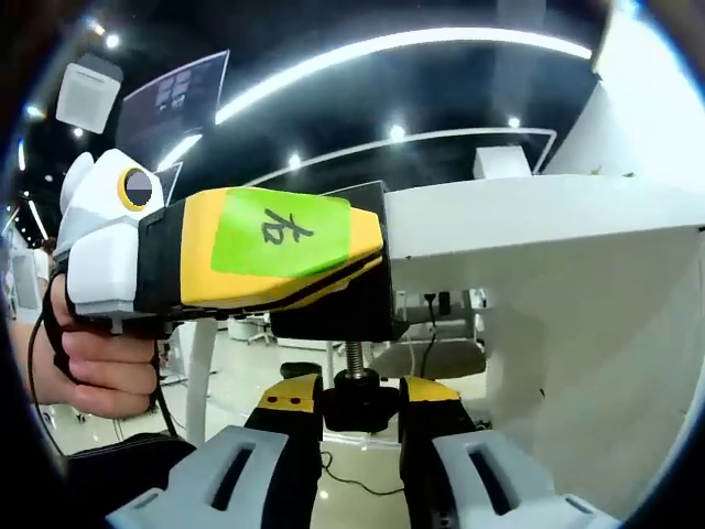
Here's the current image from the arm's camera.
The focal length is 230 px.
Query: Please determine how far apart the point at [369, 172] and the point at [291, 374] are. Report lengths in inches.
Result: 131.9 in
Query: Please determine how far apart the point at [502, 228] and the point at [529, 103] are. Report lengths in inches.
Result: 142.1 in
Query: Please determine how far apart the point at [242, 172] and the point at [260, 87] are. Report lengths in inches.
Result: 83.5 in
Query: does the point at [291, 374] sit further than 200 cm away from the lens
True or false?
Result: false
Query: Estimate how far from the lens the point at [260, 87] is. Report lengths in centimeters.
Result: 156.2 cm
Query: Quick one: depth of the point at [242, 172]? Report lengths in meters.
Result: 3.380 m
